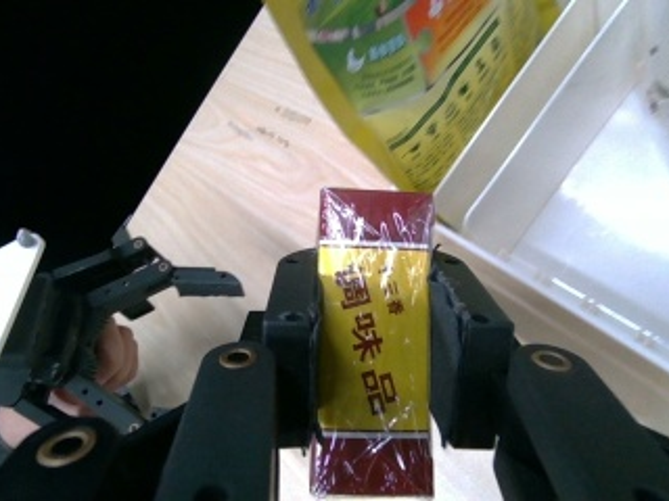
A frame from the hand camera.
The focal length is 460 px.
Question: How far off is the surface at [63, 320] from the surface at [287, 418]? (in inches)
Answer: 9 inches

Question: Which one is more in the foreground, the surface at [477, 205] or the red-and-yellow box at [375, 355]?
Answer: the red-and-yellow box at [375, 355]

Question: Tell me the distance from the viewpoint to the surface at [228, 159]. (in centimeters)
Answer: 43 centimeters

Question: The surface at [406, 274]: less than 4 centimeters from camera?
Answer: no

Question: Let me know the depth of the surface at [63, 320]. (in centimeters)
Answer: 24 centimeters

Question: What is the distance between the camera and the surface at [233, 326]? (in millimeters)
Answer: 360 millimeters

